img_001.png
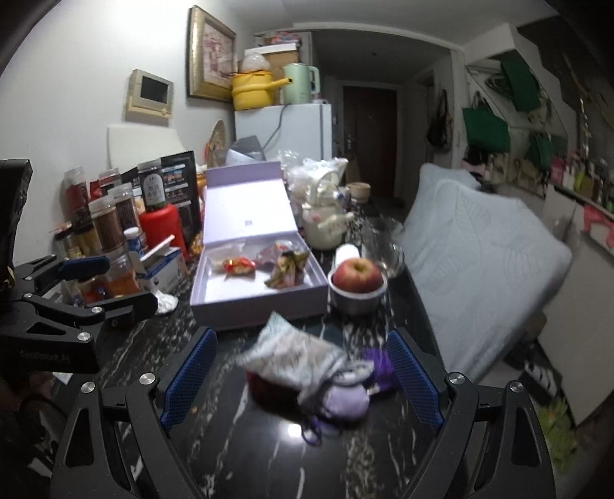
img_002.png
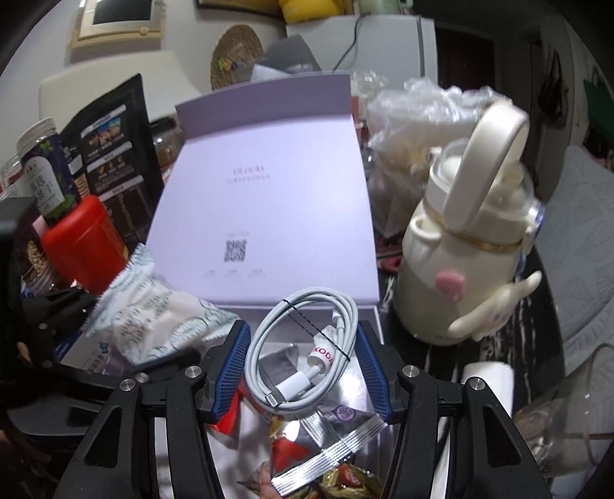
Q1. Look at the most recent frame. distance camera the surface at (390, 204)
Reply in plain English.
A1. Depth: 27.4 cm.

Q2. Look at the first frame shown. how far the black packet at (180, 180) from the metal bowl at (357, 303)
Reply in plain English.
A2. Roughly 52.4 cm.

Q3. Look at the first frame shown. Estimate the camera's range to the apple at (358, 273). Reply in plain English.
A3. 34.7 cm, roughly.

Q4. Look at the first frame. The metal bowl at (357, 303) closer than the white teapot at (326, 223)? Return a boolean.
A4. True

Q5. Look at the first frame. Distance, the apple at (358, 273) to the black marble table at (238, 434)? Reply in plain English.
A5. They're about 27.4 cm apart.

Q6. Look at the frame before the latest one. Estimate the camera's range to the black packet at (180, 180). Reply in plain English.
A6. I'd estimate 53.9 cm.

